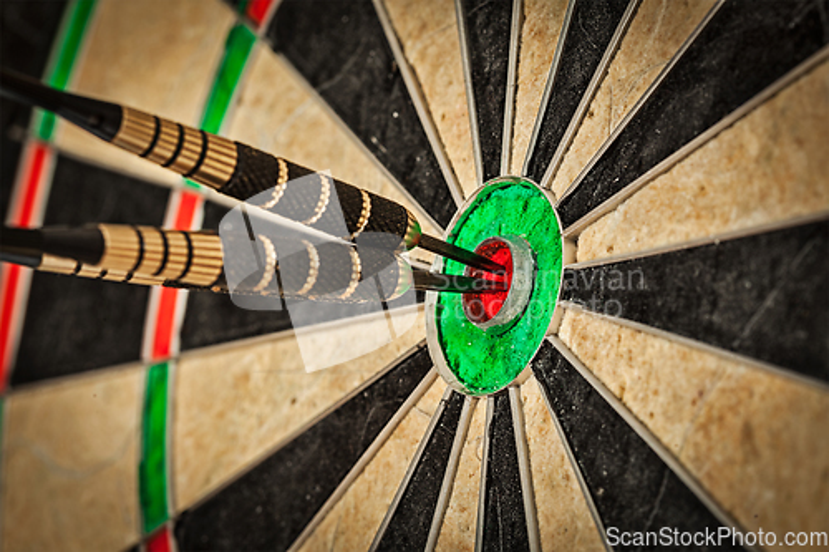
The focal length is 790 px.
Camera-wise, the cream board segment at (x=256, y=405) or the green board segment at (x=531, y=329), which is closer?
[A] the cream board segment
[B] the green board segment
[B]
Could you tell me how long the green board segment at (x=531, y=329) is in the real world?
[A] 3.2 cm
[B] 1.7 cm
[A]
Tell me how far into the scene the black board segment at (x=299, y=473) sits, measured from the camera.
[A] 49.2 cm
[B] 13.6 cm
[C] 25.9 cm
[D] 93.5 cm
[B]
